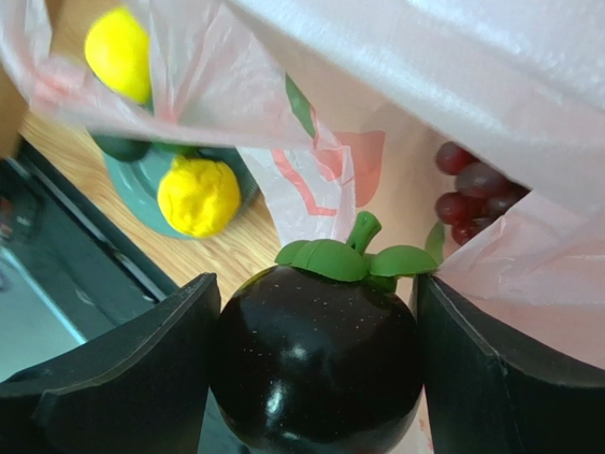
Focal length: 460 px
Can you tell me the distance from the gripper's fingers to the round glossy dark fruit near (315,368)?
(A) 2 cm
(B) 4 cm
B
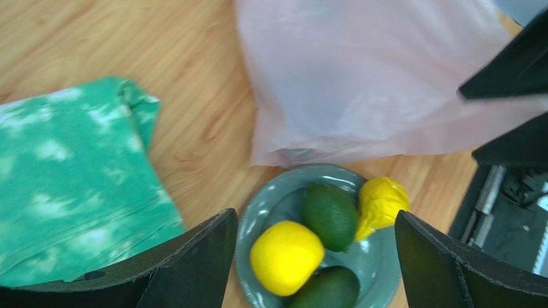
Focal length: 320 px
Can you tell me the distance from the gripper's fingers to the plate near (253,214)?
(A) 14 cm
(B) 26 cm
B
